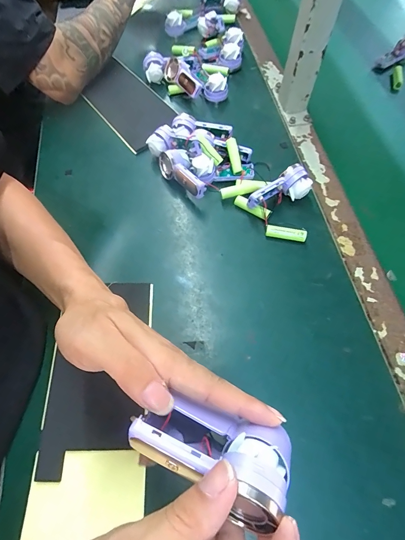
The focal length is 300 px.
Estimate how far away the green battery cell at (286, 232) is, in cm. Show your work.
Opposite edges: (265, 230), (307, 236)
True size ~ 5.3 cm
Apparent size = sqrt((307 - 265)**2 + (236 - 230)**2) = 42 px
Distance from the camera = focal length * true size / apparent size = 300 * 5.3 / 42 = 37.9 cm
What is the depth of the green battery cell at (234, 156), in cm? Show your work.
Opposite edges: (230, 137), (238, 174)
True size ~ 5.4 cm
Apparent size = sqrt((238 - 230)**2 + (174 - 137)**2) = 38 px
Distance from the camera = focal length * true size / apparent size = 300 * 5.4 / 38 = 42.6 cm
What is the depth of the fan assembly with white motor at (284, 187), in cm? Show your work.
Opposite edges: (250, 208), (305, 168)
True size ~ 8.9 cm
Apparent size = sqrt((305 - 250)**2 + (208 - 168)**2) = 68 px
Distance from the camera = focal length * true size / apparent size = 300 * 8.9 / 68 = 39.3 cm
